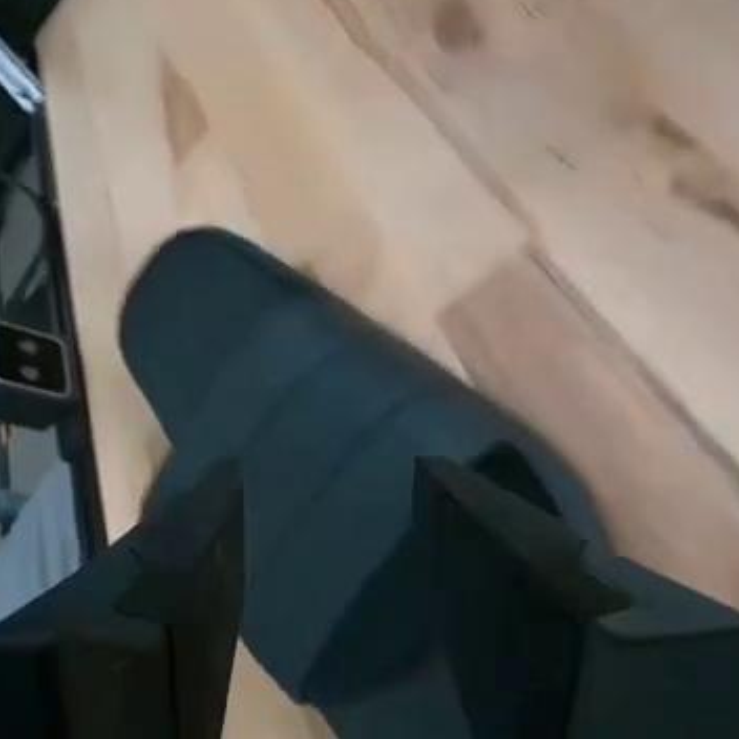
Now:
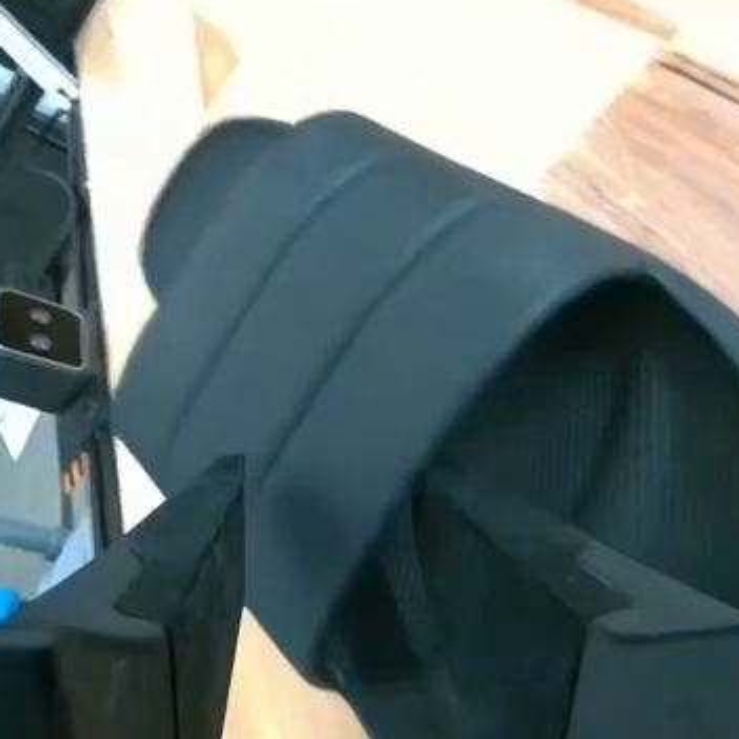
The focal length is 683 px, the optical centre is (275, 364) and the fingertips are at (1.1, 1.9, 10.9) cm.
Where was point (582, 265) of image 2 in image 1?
[475, 443]
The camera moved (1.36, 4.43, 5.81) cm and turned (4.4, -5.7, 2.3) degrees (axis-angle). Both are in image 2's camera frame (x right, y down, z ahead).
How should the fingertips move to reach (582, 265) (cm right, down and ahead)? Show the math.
Match in image 1: (475, 443)
Lens distortion: small
Corrected for the turn = (475, 443) rotated by (-4.4, 5.7, -2.3) degrees = (558, 491)
Parallax in y = 491 - 265 = 226 px
Pixels from centre = 491 - 364 = 127 px
Depth = (focal length * move down - pixels from centre * move ahead) / parallax = (683 * 4.43 - 127 * 5.81) / 226 = (3025.69 - 737.87) / 226 = 2287.82 / 226 = 10.1 cm
Right of the camera = (x - centre x) * depth / focal length = (582 - 275) * 10.1 / 683 = 4.5 cm
Down from the camera = (y - centre y) * depth / focal length = (265 - 364) * 10.1 / 683 = -1.5 cm
From the fingertips = (right, down, depth) - fingertips = (4.5, -1.5, 10.1) - (1.1, 1.9, 10.9) = (3.4, -3.4, -0.8) cm
Between the fingers? no
